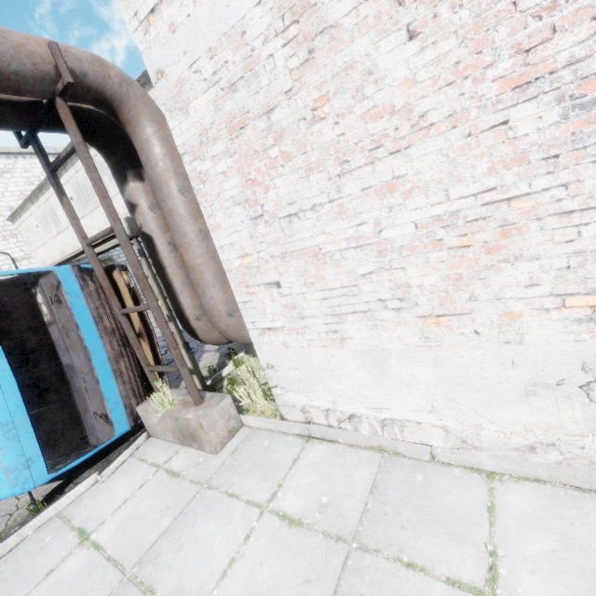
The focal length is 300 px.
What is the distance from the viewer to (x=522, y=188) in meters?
2.03

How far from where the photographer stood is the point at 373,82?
7.32ft

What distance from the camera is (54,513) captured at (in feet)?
13.1

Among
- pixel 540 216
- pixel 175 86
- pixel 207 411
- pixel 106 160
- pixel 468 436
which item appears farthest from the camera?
pixel 106 160

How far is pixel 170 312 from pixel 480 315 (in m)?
4.26

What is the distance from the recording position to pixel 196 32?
9.16ft

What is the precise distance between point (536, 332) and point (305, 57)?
284cm

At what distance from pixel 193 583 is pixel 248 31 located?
483 centimetres

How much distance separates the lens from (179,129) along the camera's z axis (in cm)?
333

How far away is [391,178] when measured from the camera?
242 cm

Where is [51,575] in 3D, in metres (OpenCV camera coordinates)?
(-2.61, 2.94, 3.16)

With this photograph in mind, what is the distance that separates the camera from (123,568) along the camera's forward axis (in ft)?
9.76

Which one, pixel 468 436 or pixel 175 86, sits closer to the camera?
pixel 468 436

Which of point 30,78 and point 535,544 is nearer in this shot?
point 535,544

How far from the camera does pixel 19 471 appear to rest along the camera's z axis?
3.73 m

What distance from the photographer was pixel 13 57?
9.63 ft

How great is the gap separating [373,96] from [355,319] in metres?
1.95

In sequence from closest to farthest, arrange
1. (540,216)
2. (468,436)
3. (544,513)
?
(540,216) → (544,513) → (468,436)

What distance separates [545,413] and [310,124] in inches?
125

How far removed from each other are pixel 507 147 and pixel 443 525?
9.57 feet

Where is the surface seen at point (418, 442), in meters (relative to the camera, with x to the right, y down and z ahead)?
(1.33, 1.60, 3.29)

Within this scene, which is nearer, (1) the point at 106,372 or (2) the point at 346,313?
(2) the point at 346,313

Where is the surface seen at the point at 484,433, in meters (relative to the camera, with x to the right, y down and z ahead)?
(1.78, 1.29, 2.85)
